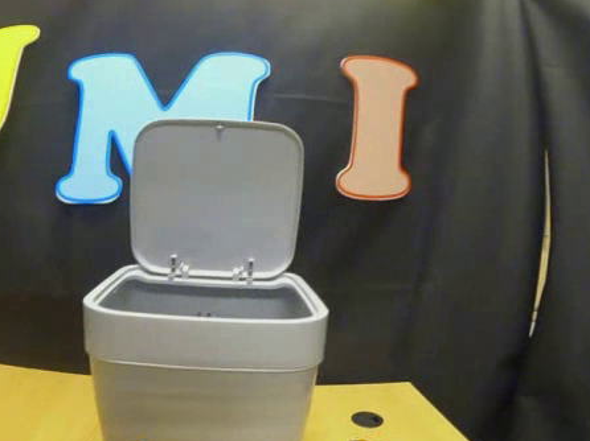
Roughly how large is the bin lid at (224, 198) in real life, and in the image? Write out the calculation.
Real size ≈ 19.2 cm
Edges: (130, 198), (299, 198)
Apparent size = 299 − 130 = 169 px
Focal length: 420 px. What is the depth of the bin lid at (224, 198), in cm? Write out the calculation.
Distance from the camera = focal length × real size / apparent size = 420 × 19.2 / 169 = 47.7 cm
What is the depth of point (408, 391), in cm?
77.1
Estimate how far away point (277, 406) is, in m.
0.335
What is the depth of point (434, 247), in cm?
77.4
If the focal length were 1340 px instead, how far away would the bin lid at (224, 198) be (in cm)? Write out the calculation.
Distance from the camera = focal length × real size / apparent size = 1340 × 19.2 / 169 = 152.2 cm
